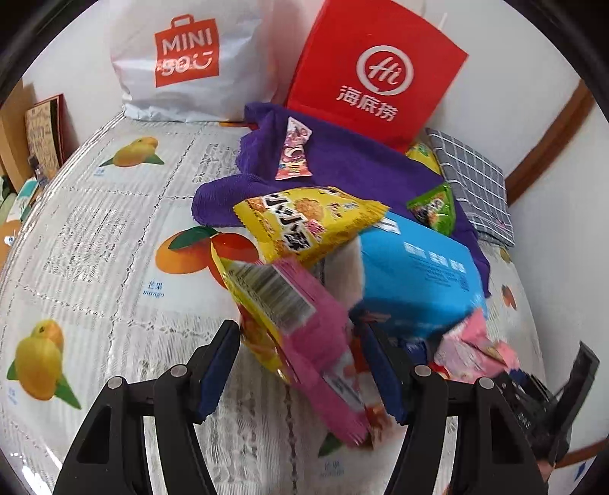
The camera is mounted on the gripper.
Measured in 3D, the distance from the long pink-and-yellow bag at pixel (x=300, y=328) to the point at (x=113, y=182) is 235 mm.
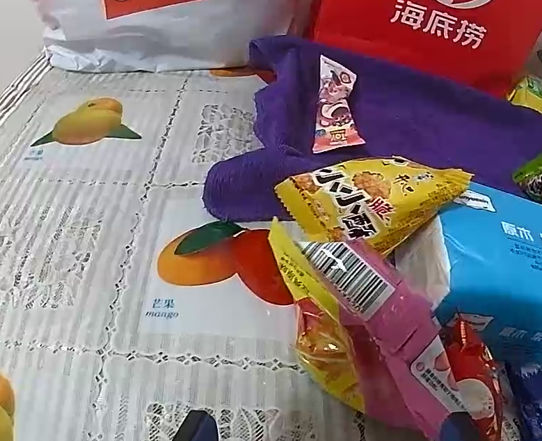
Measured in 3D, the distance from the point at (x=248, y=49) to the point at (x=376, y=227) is 259 mm.
